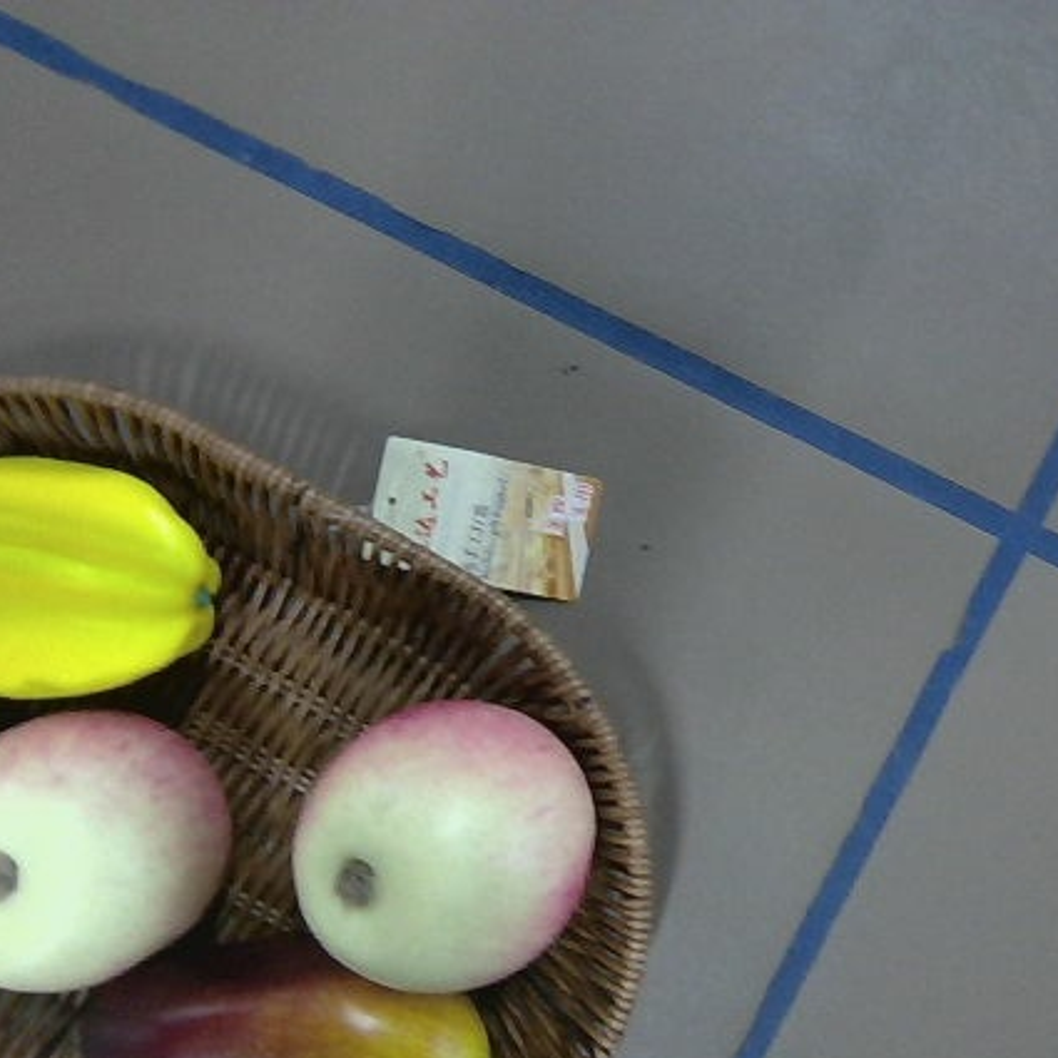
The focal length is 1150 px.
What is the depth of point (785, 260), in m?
0.384
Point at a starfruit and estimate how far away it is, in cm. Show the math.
Pixel: (48, 578)
Endpoints: (54, 461), (54, 695)
Size in the image = 695 - 461 = 234 px
True size ≈ 6.9 cm
Distance = focal length * true size / size in the image = 1150 * 6.9 / 234 = 33.9 cm
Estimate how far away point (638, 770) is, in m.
0.391
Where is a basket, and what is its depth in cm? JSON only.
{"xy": [347, 623], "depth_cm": 37.9}
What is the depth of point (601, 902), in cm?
36.0
